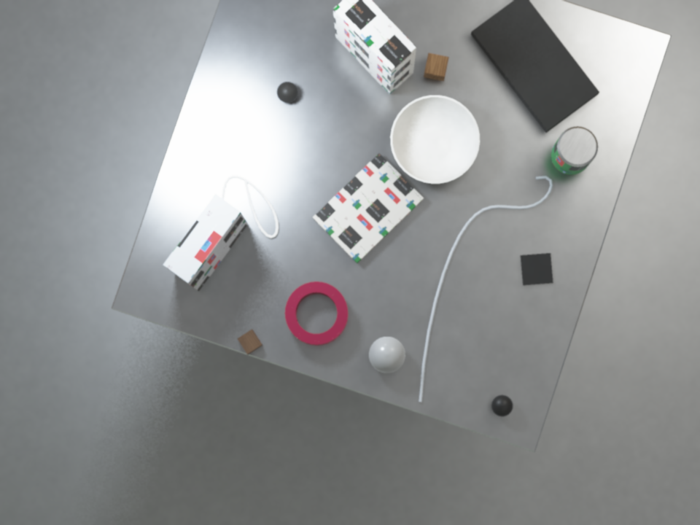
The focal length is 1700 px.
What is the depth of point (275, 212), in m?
3.173
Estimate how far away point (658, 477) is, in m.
3.952
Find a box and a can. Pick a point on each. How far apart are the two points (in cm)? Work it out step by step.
Box: at (206, 242), depth ≈ 298.2 cm
Can: at (574, 150), depth ≈ 307.0 cm
Offset in the image plane ≈ 67.7 cm
Depth offset = 307.0 − 298.2 = 8.8 cm
Straight-line distance = √(offset in the image plane² + depth offset²) = √(67.7² + 8.8²) = 68.3 cm
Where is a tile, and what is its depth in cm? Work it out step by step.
Pixel: (537, 269)
Edges: (535, 253), (538, 283)
Span in pixels = √((538 − 535)² + (283 − 253)²) = 30 px
True span ≈ 5.5 cm
Distance = focal length × true span / span in pixels = 1700 × 5.5 / 30 = 311.7 cm
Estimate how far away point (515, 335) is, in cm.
315.0
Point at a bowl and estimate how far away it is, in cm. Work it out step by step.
Pixel: (434, 139)
Edges: (391, 139), (479, 139)
Span in pixels = 479 − 391 = 88 px
True span ≈ 16.3 cm
Distance = focal length × true span / span in pixels = 1700 × 16.3 / 88 = 314.9 cm
